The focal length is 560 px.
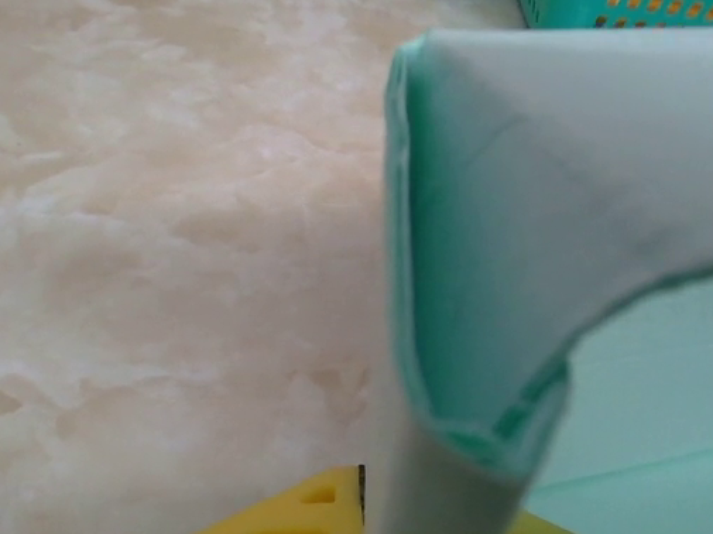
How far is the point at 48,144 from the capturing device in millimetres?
233

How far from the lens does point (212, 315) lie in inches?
7.48

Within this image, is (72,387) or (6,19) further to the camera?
(6,19)

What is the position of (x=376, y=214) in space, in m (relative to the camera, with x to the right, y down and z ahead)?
(0.008, -0.021, 0.228)

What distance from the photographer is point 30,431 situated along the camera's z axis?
0.525 ft

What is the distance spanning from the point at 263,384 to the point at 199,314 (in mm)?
35

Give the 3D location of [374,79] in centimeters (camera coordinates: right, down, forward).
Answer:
(1.0, -9.4, 28.6)

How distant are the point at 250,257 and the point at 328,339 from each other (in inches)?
1.75

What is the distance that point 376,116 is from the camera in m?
0.27

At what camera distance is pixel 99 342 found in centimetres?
18.0

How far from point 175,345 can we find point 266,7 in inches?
8.52

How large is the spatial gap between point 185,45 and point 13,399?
19.2 centimetres

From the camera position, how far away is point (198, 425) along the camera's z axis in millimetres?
166

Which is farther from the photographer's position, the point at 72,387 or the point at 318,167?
the point at 318,167

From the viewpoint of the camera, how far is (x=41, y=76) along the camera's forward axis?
259 mm

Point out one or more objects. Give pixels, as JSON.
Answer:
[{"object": "paper", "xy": [619, 181]}]

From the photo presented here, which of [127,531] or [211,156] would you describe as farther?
[211,156]

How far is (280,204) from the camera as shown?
226mm
